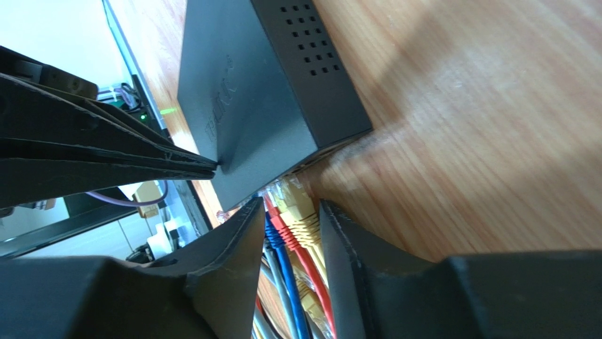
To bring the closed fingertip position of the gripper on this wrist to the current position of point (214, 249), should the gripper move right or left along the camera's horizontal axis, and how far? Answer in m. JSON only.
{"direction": "left", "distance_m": 0.022}

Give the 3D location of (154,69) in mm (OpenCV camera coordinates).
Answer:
(-198, -137, 419)

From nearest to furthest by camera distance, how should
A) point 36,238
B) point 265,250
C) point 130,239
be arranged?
point 265,250
point 36,238
point 130,239

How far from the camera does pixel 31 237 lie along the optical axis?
145.41 inches

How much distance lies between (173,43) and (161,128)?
281 mm

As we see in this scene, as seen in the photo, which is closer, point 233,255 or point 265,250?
point 233,255

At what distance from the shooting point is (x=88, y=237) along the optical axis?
4068 mm

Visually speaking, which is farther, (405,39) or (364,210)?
(364,210)

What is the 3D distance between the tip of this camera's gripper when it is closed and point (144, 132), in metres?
0.112

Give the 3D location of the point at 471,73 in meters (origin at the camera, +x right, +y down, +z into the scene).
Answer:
(0.042, -0.023, 0.073)

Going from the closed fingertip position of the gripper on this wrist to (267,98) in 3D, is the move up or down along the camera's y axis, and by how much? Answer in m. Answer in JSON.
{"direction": "up", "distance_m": 0.044}

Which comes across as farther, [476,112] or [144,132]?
[144,132]

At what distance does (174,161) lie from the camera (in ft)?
0.559

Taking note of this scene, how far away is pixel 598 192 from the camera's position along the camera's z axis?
0.199 ft

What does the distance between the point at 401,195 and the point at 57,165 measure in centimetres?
13.9

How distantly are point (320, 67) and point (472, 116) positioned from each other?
51 mm

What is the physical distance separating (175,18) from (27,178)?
0.638ft

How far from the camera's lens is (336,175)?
0.447 ft

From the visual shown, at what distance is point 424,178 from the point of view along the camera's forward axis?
0.314 feet

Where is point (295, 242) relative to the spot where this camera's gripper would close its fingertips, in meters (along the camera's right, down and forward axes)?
(0.000, 0.022, 0.010)

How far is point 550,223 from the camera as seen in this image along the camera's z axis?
69 mm

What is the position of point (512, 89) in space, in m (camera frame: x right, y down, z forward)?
(0.048, -0.018, 0.067)

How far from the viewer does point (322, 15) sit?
0.109 metres

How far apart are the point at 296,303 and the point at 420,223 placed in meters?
0.102

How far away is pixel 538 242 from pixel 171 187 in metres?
0.724

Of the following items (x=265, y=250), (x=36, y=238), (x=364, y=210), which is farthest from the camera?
(x=36, y=238)

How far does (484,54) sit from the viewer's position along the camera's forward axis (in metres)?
0.069
